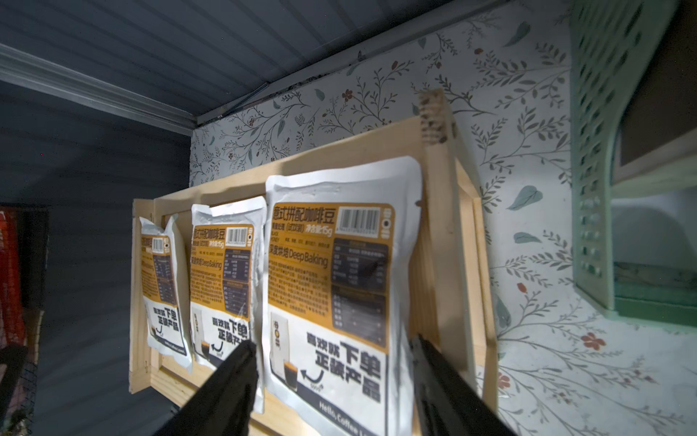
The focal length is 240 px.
front-most of the spot at pixel (102,37), the spot at pixel (402,396): The spot at pixel (402,396).
the spot at pixel (533,140) or the spot at pixel (220,270) farther away: The spot at pixel (533,140).
the spot at pixel (140,110) distance from lens: 23.9 in.
nearer to lens (the spot at pixel (589,231) / the spot at pixel (526,159)): The spot at pixel (589,231).
